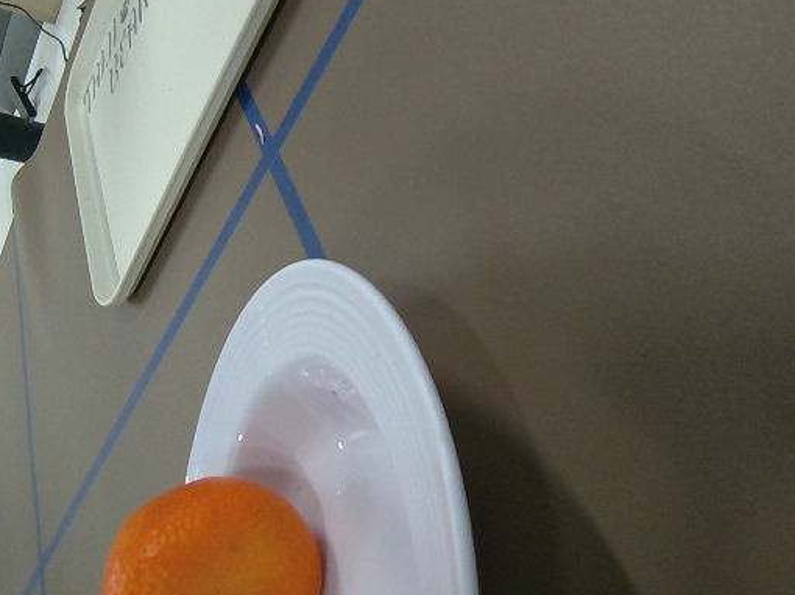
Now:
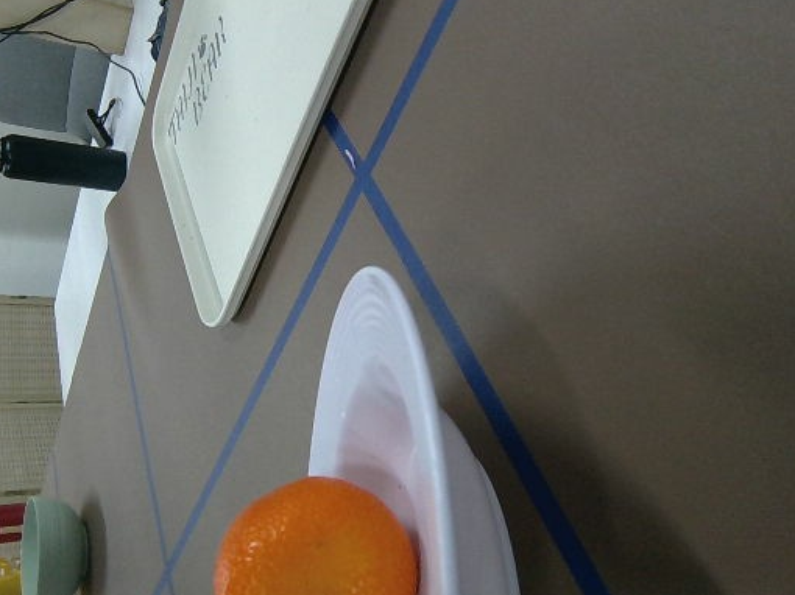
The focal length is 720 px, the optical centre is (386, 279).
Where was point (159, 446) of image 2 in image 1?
[44, 432]
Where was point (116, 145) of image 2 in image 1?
[39, 117]
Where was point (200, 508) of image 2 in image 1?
[79, 500]
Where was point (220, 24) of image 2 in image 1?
out of view
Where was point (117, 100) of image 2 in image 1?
[45, 70]
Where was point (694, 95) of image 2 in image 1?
[605, 78]
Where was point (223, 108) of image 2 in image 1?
[139, 76]
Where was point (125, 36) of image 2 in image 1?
[58, 4]
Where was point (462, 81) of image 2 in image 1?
[377, 56]
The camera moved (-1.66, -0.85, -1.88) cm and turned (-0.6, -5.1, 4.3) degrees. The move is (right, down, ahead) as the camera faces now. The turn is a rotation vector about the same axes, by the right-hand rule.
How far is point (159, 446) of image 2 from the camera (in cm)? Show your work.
Match in image 1: (44, 432)
Lens distortion: small
Without the rotation = (44, 432) rotated by (0.6, 5.1, -4.3) degrees = (132, 441)
Shift in x = 132 − 159 = -27 px
Pixels from centre = 132 − 386 = -254 px
Depth = (focal length × move right − pixels from centre × move ahead) ÷ shift = (720 × (-1.66) − (-254) × (-1.88)) ÷ (-27) = (-1195.2 − 477.52) ÷ (-27) = -1672.72 ÷ (-27) = 62.0 cm
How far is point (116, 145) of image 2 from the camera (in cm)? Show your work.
Match in image 1: (39, 117)
Lens distortion: small
Without the rotation = (39, 117) rotated by (0.6, 5.1, -4.3) degrees = (103, 139)
Shift in x = 103 − 116 = -13 px
Pixels from centre = 103 − 386 = -283 px
Depth = (focal length × move right − pixels from centre × move ahead) ÷ shift = (720 × (-1.66) − (-283) × (-1.88)) ÷ (-13) = (-1195.2 − 532.04) ÷ (-13) = -1727.24 ÷ (-13) = 132.9 cm
